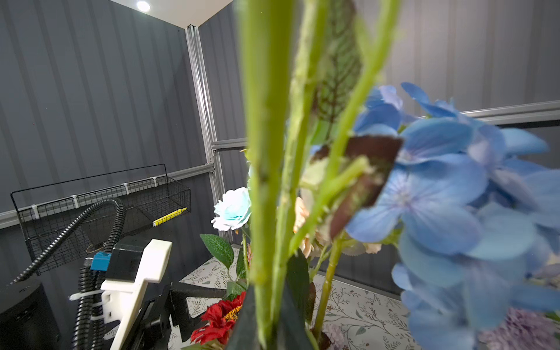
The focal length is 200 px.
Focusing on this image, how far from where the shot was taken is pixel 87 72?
0.585m

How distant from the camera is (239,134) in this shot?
0.826 metres

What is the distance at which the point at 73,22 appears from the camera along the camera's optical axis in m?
0.560

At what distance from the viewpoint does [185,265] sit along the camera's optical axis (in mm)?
837

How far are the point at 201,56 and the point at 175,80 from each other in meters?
0.158

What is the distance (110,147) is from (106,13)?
0.399 m

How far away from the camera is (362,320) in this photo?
50.7 cm

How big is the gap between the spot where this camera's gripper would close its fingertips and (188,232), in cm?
85.6

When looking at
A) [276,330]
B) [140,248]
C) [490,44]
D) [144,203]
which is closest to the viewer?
[276,330]

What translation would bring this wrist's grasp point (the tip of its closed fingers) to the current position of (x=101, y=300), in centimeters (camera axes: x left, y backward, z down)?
(15.5, -8.8, 6.3)

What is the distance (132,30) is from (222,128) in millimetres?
432

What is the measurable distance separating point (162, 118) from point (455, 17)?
2.878ft

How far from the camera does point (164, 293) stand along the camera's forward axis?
0.241m

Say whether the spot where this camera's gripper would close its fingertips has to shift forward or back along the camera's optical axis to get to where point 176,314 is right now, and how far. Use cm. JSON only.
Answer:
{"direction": "forward", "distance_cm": 15.4}

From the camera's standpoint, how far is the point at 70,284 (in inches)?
21.92

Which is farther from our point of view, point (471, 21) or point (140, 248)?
point (471, 21)

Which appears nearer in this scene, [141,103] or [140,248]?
[140,248]

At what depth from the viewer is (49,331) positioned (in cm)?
17.1

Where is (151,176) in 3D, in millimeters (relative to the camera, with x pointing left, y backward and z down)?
(431, -718, 21)

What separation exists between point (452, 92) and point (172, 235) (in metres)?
0.959

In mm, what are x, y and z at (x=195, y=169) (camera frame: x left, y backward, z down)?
(319, -850, -6)

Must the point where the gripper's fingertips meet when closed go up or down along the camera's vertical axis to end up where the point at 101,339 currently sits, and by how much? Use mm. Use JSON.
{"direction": "down", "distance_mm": 94}

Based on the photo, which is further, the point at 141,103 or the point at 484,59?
the point at 141,103

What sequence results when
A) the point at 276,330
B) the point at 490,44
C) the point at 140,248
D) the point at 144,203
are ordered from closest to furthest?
the point at 276,330
the point at 140,248
the point at 490,44
the point at 144,203

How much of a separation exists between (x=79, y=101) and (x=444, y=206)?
820 millimetres

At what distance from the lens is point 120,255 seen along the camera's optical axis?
0.178 meters

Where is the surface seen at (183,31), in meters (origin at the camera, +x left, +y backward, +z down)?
(0.362, -0.827, -0.550)
